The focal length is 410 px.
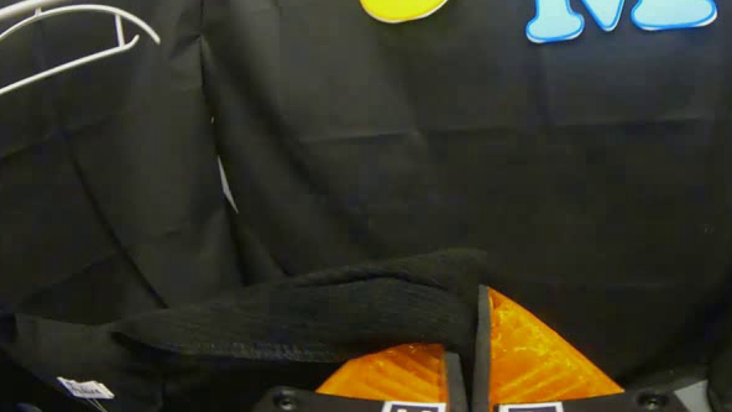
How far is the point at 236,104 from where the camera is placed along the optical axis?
103.5 cm

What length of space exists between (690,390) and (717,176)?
764 millimetres

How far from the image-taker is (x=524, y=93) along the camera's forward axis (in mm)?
632

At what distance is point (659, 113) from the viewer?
20.09 inches

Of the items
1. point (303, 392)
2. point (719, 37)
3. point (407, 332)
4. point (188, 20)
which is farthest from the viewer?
point (188, 20)

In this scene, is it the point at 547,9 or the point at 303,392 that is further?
the point at 547,9

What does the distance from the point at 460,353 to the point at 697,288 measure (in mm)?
840

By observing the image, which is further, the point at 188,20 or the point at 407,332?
the point at 188,20

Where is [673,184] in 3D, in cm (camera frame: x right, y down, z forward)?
(53.3, -1.6, 54.4)

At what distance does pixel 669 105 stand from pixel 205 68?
1191 mm

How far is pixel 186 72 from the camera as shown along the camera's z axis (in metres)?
1.093

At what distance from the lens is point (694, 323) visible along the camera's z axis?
2.162 feet

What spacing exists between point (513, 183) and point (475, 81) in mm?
234

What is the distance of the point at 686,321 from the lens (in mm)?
660

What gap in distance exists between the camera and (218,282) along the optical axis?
1.234m

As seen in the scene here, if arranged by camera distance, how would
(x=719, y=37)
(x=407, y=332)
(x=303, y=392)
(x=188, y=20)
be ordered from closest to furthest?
(x=303, y=392)
(x=407, y=332)
(x=719, y=37)
(x=188, y=20)

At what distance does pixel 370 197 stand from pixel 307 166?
188mm

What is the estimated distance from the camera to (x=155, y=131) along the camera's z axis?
109.1cm

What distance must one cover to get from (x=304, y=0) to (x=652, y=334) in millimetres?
1226

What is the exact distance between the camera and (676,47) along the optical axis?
44.6cm

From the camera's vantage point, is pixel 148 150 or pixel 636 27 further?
pixel 148 150

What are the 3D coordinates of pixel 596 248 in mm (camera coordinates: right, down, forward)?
(432, 111, 668)

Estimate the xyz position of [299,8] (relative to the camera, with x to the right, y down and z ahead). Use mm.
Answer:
(-187, -520, 839)
